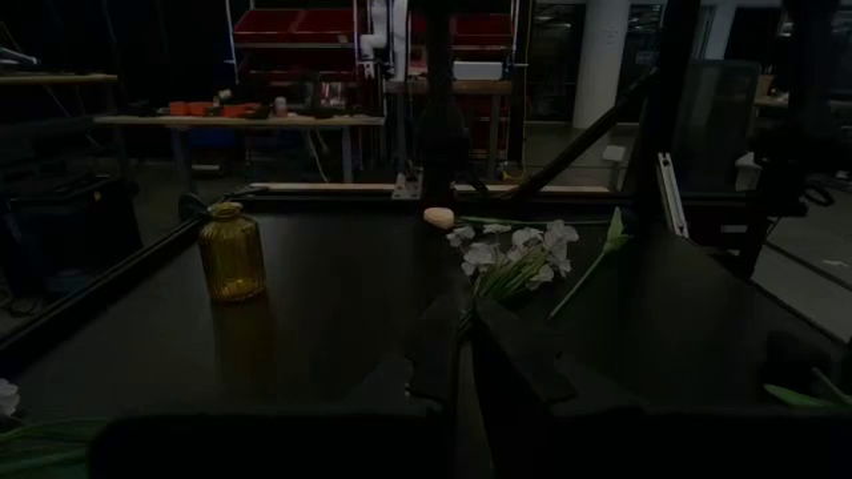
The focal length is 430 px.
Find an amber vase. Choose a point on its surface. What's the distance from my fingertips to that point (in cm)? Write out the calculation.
Where the fingertips would meet: pixel (468, 318), depth: about 11.0 cm
Amber vase: pixel (229, 238), depth: about 44.1 cm
Forward = object depth - fingertip depth = 44.1 - 11.0 = 33.1 cm
Right of the fingertips: about -21.4 cm
Down from the fingertips: about -2.4 cm
Total distance = sqrt(forward^2 + right^2 + down^2) = sqrt(33.1^2 + (-21.4)^2 + (-2.4)^2) = 39.5 cm
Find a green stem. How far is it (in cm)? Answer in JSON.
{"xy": [602, 254], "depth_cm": 55.8}
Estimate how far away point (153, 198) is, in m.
3.486
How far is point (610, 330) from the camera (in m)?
0.409
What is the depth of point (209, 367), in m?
0.355
